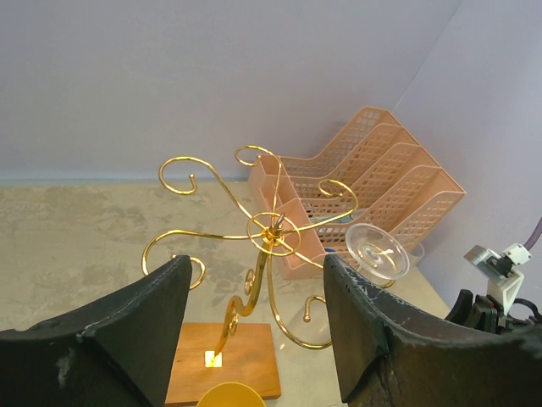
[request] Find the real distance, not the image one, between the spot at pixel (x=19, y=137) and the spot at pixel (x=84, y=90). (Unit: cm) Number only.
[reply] 15.6
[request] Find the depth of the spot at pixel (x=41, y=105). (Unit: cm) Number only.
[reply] 59.4
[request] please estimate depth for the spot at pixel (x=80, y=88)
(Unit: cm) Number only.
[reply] 60.1
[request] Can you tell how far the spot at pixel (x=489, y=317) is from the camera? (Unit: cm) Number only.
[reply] 34.7
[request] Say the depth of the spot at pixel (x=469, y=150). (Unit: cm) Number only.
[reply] 80.1
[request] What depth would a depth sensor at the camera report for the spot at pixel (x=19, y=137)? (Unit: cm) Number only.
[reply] 61.8
